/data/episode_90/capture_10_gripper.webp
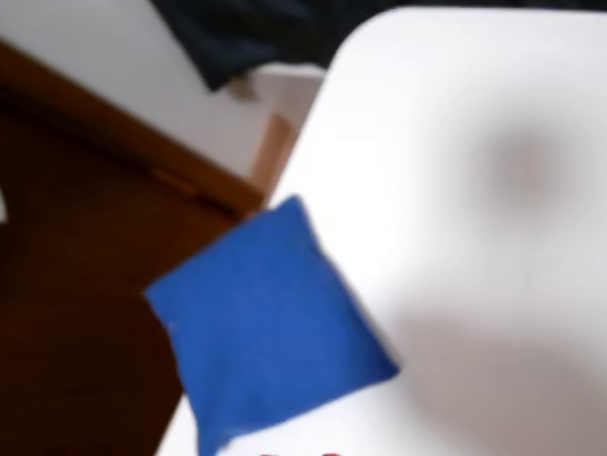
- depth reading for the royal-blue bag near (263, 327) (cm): 19.7
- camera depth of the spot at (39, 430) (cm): 43.0
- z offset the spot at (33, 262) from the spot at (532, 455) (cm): 35.3
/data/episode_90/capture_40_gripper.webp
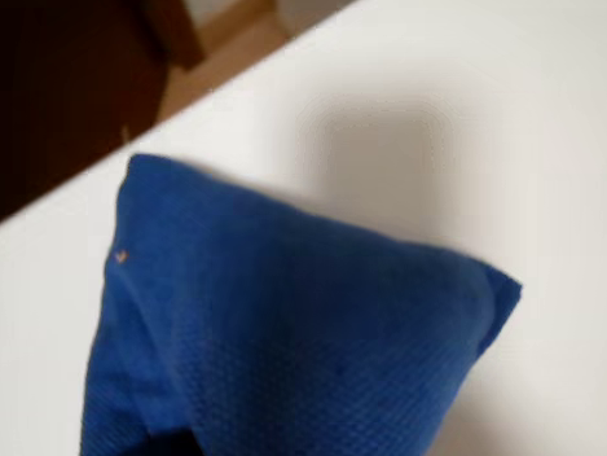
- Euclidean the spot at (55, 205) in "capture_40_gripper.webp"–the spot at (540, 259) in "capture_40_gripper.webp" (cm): 13.7
